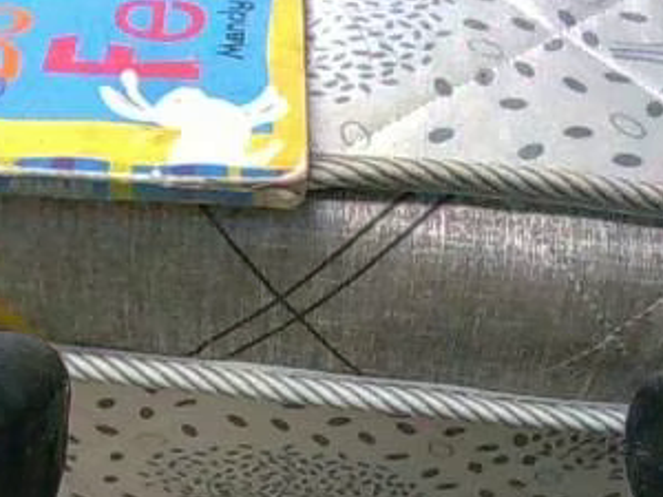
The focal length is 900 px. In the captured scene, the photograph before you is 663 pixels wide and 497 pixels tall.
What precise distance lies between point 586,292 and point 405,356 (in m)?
0.056

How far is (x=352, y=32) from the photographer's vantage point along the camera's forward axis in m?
0.299

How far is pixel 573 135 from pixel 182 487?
0.625 feet

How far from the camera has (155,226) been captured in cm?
24.8

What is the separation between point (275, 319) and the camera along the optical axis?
0.265 m

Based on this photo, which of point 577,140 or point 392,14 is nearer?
point 577,140

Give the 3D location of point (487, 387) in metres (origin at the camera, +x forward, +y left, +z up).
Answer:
(0.277, -0.048, -0.044)

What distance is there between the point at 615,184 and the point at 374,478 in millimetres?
134

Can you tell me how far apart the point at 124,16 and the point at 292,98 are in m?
0.062

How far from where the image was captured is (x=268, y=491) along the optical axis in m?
0.334

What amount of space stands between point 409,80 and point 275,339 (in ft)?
0.299

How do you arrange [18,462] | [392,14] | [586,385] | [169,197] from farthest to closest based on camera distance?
[392,14] → [586,385] → [169,197] → [18,462]

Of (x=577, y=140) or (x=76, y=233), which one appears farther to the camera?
(x=577, y=140)

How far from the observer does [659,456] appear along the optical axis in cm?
9.5

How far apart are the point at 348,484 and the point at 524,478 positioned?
64 millimetres

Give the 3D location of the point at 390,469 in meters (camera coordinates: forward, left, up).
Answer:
(0.314, -0.021, -0.079)

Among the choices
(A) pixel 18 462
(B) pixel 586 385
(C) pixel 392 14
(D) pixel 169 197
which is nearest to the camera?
(A) pixel 18 462

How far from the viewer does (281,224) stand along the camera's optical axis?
0.252 metres

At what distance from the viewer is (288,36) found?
0.280m

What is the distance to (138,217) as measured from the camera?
0.246 m

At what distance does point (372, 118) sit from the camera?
0.898 ft

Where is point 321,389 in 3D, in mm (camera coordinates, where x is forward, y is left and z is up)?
(279, 3, -45)

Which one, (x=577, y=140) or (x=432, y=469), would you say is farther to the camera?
(x=432, y=469)
